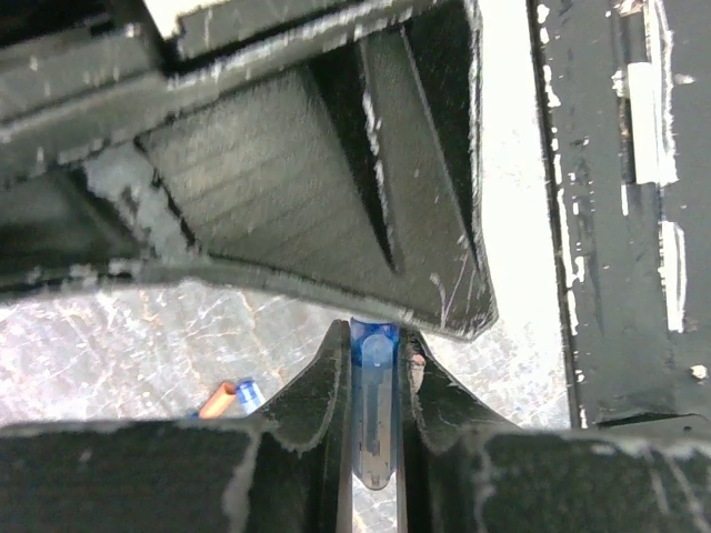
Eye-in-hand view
From the camera's viewpoint, the farther of point (172, 102) and point (344, 247) is point (344, 247).
The distance from the camera to point (634, 342) is 11.8 inches.
The camera sees point (142, 159) at a depth of 2.5 inches.
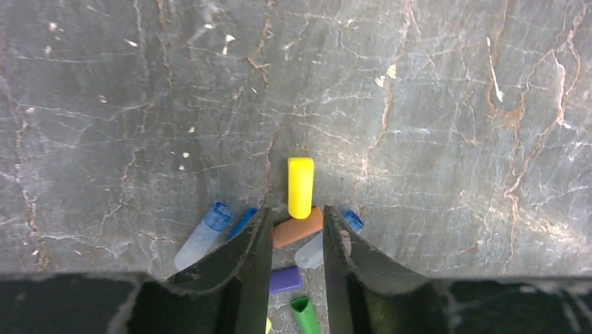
The distance from the camera to point (269, 176) is 6.8 inches.
The camera sees point (123, 191) at a depth of 6.7 inches.
